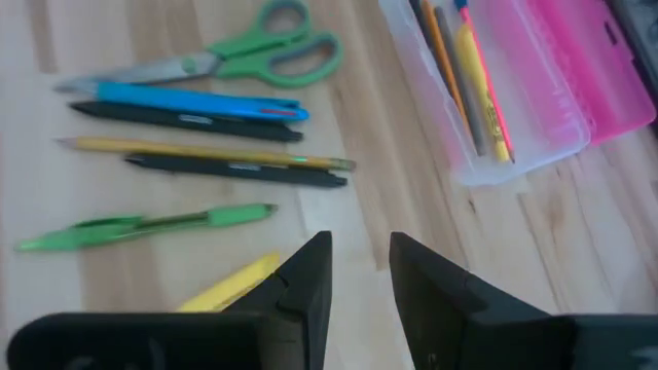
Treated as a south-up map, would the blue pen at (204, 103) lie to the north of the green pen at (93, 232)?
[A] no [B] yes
[A]
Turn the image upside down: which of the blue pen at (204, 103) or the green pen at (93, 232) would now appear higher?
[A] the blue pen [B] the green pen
[B]
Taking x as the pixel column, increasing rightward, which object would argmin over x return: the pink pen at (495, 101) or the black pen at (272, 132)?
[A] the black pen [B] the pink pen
[A]
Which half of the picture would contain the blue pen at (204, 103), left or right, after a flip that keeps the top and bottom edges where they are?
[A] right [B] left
[A]
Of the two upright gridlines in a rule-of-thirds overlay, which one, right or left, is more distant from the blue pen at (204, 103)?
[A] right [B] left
[A]
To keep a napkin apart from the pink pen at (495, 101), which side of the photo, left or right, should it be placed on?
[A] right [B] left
[B]
